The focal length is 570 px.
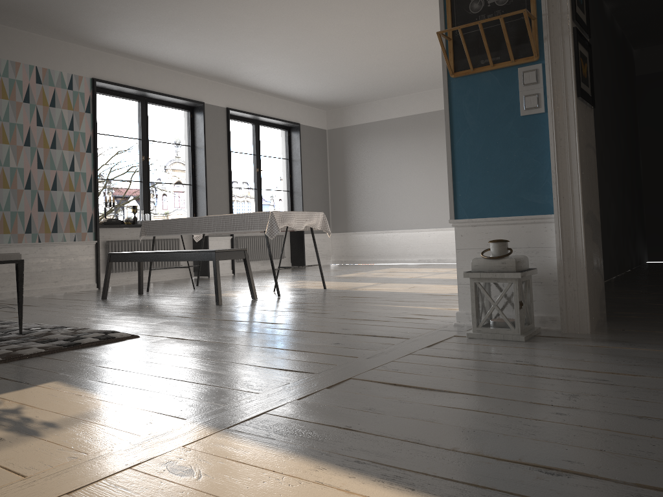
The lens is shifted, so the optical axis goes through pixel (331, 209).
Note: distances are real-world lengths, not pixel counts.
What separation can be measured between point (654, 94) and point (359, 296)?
225 inches

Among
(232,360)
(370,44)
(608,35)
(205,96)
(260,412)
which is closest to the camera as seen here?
(260,412)

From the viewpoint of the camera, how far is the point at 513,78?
307 cm

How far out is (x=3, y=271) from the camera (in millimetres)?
6146

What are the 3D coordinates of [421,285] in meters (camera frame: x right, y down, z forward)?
(0.91, 0.77, 5.84)

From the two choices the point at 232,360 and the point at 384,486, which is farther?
the point at 232,360

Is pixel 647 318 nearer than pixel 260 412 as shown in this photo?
No

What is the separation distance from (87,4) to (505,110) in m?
4.66

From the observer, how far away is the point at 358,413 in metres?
1.69

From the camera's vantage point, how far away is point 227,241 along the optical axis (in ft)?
29.1

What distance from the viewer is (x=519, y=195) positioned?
9.99 ft

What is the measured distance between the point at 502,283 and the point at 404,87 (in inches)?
287

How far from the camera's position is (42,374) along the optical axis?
240 cm

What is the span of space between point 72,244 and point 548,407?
6304mm

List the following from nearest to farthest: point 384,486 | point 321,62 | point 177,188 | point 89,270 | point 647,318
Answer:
point 384,486 < point 647,318 < point 89,270 < point 321,62 < point 177,188

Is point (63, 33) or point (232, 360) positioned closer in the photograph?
point (232, 360)

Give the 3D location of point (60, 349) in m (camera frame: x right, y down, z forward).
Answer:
(-1.38, 0.71, 2.92)

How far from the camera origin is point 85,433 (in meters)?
1.62

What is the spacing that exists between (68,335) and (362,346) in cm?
173

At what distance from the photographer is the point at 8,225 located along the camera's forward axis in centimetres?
622

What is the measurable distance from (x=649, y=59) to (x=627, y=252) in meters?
3.15

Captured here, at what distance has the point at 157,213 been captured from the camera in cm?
4530

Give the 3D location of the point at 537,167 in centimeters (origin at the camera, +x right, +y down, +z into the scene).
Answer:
(107, -22, 299)
